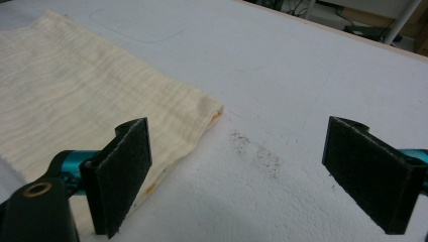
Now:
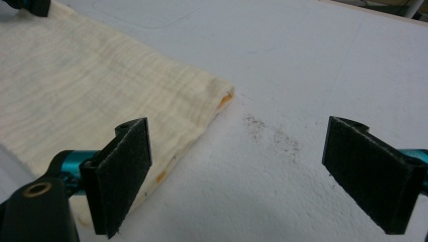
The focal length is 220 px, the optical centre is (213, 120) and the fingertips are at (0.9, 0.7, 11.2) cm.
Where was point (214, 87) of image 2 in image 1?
[205, 106]
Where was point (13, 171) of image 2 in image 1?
[6, 180]
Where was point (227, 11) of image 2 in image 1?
[220, 30]
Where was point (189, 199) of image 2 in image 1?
[176, 209]
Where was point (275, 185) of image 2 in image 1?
[255, 197]
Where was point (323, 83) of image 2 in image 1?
[305, 103]
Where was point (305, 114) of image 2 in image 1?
[286, 132]
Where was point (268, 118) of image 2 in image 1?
[252, 134]
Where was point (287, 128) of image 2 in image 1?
[269, 145]
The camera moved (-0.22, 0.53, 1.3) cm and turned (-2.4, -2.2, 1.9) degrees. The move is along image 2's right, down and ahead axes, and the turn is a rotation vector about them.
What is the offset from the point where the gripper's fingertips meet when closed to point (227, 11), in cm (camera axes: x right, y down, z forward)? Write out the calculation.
In image 1: (220, 30)
Lens distortion: small
Corrected for the turn = (220, 30) rotated by (2.4, 2.2, -1.9) degrees = (225, 19)
Disparity in y = 19 − 11 = 8 px, too small to triangulate
Depth by eye ≈ 31.0 cm
Right of the camera = (x − centre x) × depth ÷ focal length = (227 − 213) × 31.0 ÷ 220 = 2.0 cm
Down from the camera = (y − centre y) × depth ÷ focal length = (11 − 120) × 31.0 ÷ 220 = -15.4 cm
From the fingertips = (right, down, depth) − fingertips = (2.0, -15.4, 31.0) − (0.9, 0.7, 11.2) = (1.1, -16.1, 19.8) cm
Would closing now pinch that exact spot? no
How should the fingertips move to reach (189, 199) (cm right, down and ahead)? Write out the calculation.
In image 1: (176, 209)
Lens distortion: small
Corrected for the turn = (176, 209) rotated by (2.4, 2.2, -1.9) degrees = (188, 199)
Disparity in x = 188 − 189 = -1 px, too small to triangulate
Depth by eye ≈ 13.3 cm
Right of the camera = (x − centre x) × depth ÷ focal length = (189 − 213) × 13.3 ÷ 220 = -1.5 cm
Down from the camera = (y − centre y) × depth ÷ focal length = (199 − 120) × 13.3 ÷ 220 = 4.8 cm
From the fingertips = (right, down, depth) − fingertips = (-1.5, 4.8, 13.3) − (0.9, 0.7, 11.2) = (-2.4, 4.1, 2.1) cm
Would closing now pinch that exact spot? no
